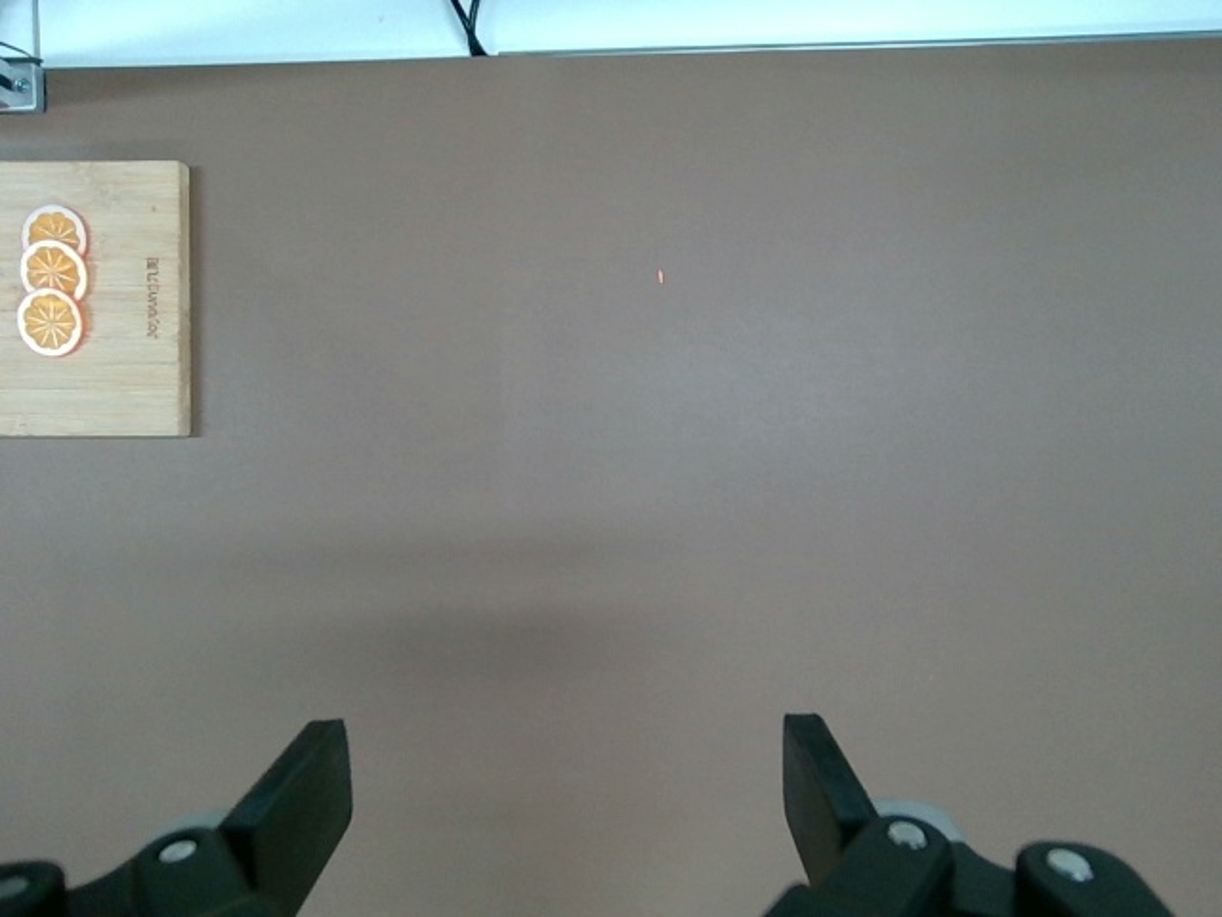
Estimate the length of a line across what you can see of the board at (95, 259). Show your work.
True span ≈ 23.4 cm
Edges: (95, 163), (95, 434)
Span in pixels = 434 − 163 = 271 px
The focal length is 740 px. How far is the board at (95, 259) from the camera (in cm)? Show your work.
Depth = focal length × true span / span in pixels = 740 × 23.4 / 271 = 63.9 cm
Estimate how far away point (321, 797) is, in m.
0.14
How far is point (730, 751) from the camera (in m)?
0.63
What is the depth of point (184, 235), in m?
0.64
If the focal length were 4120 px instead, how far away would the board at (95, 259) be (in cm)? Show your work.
Depth = focal length × true span / span in pixels = 4120 × 23.4 / 271 = 355.7 cm
